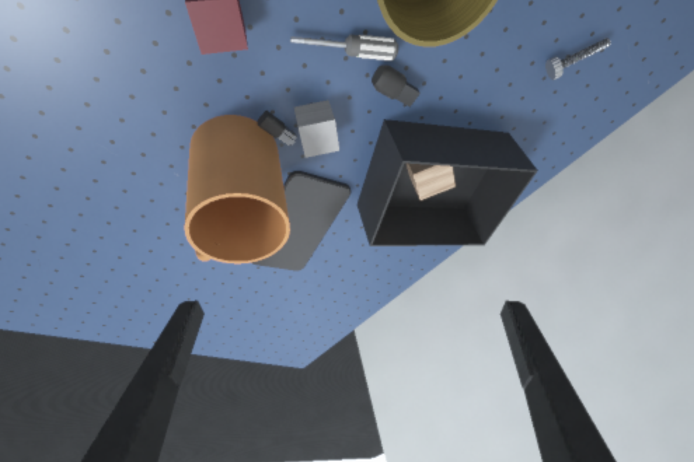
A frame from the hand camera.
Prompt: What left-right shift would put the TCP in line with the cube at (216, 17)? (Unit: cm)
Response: For the cube at (216, 17): 9.1 cm left.

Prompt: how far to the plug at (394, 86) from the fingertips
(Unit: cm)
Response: It's 25.8 cm.

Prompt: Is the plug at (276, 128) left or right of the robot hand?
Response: Pretty sure it's left.

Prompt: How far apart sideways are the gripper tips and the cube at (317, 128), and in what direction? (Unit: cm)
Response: From here, 3.3 cm left.

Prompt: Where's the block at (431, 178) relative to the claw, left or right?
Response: Hmm, right.

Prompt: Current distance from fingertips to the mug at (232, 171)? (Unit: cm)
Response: My estimate: 19.9 cm.

